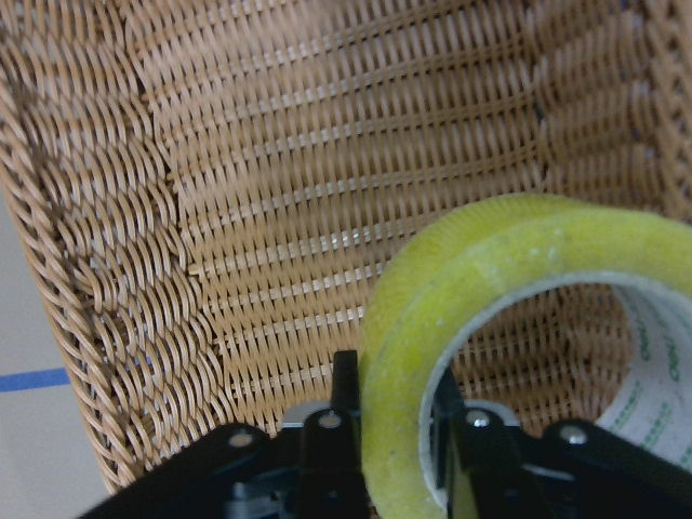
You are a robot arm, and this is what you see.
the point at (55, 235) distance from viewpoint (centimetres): 19.8
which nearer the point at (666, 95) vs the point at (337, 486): point at (337, 486)
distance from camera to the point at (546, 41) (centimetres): 21.6
